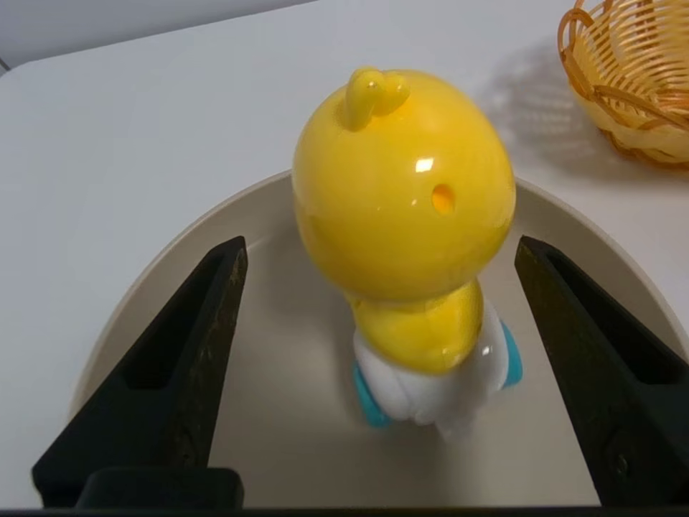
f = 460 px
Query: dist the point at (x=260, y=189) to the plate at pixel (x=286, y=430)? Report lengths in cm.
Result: 10.5 cm.
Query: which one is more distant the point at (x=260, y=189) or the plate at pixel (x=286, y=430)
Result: The point at (x=260, y=189).
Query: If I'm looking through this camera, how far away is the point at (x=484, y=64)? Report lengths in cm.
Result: 28.0 cm.
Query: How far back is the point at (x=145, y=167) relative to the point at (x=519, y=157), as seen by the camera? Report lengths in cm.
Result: 4.8 cm.
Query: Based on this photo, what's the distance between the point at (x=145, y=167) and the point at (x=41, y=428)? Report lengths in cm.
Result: 15.6 cm.
